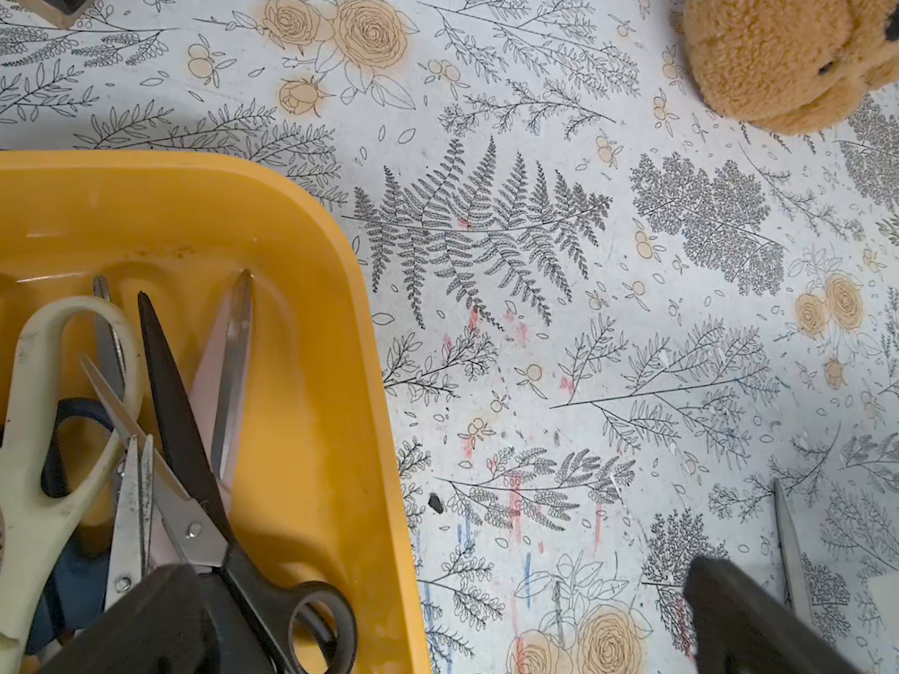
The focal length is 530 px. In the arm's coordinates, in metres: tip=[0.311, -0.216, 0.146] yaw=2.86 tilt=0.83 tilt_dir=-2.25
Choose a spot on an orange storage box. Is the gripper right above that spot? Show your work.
Orange storage box: at (5, 228)
Going straight down, the gripper lands at: (305, 509)
Gap right in the picture ≈ -0.107 m
Gap up in the picture ≈ 0.087 m
Picture right, in the arm's axes = (cos(yaw), sin(yaw)) = (cos(2.86), sin(2.86)) = (-0.961, 0.278)
Picture up, in the arm's axes = (-sin(yaw), cos(yaw)) = (-0.278, -0.961)
Move = gap right * picture right + gap up * picture up = -0.107 * (-0.961, 0.278) + 0.087 * (-0.278, -0.961) = (0.079, -0.113) m
Target = tip + move = (0.311, -0.216) + (0.079, -0.113) = (0.390, -0.329) m
Distance to move = sqrt(0.079^2 + (-0.113)^2) = 0.138 m
Lined up (within 0.02 m)? 0.138 >= 0.02, so no
